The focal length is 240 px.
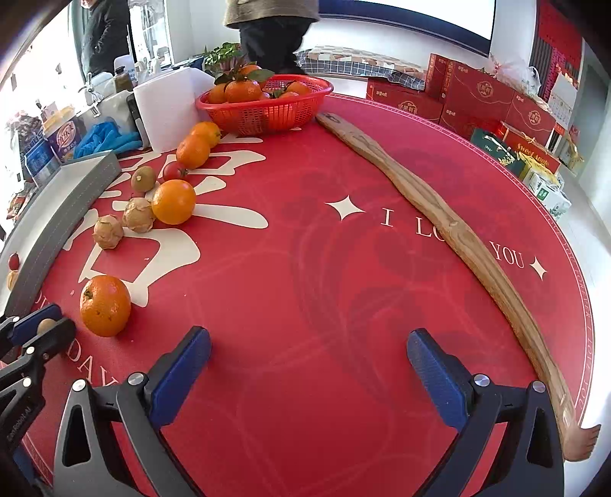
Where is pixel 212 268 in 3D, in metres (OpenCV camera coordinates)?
(-0.059, 0.004, 0.137)

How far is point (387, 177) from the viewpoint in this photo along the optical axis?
194mm

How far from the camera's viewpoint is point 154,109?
0.19m

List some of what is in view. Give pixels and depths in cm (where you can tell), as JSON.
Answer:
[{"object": "red mesh basket", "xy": [264, 111]}, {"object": "long curved wooden stick", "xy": [451, 229], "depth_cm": 14.7}]

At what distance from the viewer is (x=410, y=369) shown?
0.10m

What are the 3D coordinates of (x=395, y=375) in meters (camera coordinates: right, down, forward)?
(0.043, 0.057, 0.101)

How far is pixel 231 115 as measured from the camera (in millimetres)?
201

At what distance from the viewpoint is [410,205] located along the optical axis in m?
0.17

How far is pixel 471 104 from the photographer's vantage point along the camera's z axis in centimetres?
82.2

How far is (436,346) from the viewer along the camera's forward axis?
8.7 cm

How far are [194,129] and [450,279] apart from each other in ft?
0.89

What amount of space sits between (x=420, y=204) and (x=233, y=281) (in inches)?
5.66

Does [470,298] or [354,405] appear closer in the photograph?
[354,405]

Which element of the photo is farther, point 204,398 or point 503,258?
point 503,258

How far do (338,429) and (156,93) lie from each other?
333 mm

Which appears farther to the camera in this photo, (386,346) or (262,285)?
(262,285)

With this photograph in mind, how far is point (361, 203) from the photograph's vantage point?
17.1cm

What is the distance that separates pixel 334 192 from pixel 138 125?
27.6 centimetres
